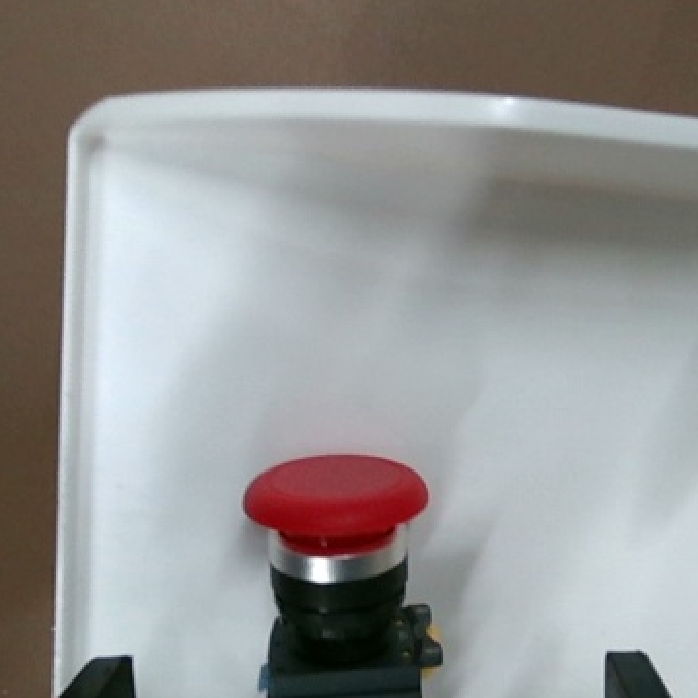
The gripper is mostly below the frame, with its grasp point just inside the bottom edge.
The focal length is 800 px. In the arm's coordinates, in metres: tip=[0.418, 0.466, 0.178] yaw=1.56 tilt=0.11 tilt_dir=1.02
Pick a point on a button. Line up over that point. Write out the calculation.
Button: pixel (338, 633)
Where the gripper would land: (370, 667)
Error right in the image ≈ -0.007 m
Error up in the image ≈ 0.005 m
Image right, in the arm's axes = (cos(yaw), sin(yaw)) = (cos(1.56), sin(1.56)) = (0.011, 1.000)
Image up, in the arm's axes = (-sin(yaw), cos(yaw)) = (-1.000, 0.011)
Move = error right * image right + error up * image up = -0.007 * (0.011, 1.000) + 0.005 * (-1.000, 0.011) = (-0.005, -0.007) m
New position = tip + move = (0.418, 0.466) + (-0.005, -0.007) = (0.413, 0.459) m
Length of the move = sqrt((-0.005)^2 + (-0.007)^2) = 0.009 m
Lined up already (within 0.02 m)? 0.009 < 0.02, so yes
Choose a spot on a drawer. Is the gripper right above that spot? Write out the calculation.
Drawer: pixel (688, 458)
Where the gripper would land: (370, 667)
Error right in the image ≈ 0.081 m
Error up in the image ≈ 0.033 m
Image right, in the arm's axes = (cos(yaw), sin(yaw)) = (cos(1.56), sin(1.56)) = (0.011, 1.000)
Image up, in the arm's axes = (-sin(yaw), cos(yaw)) = (-1.000, 0.011)
Move = error right * image right + error up * image up = 0.081 * (0.011, 1.000) + 0.033 * (-1.000, 0.011) = (-0.032, 0.081) m
New position = tip + move = (0.418, 0.466) + (-0.032, 0.081) = (0.386, 0.547) m
Length of the move = sqrt((-0.032)^2 + 0.081^2) = 0.087 m
Lined up (within 0.02 m)? 0.087 >= 0.02, so no
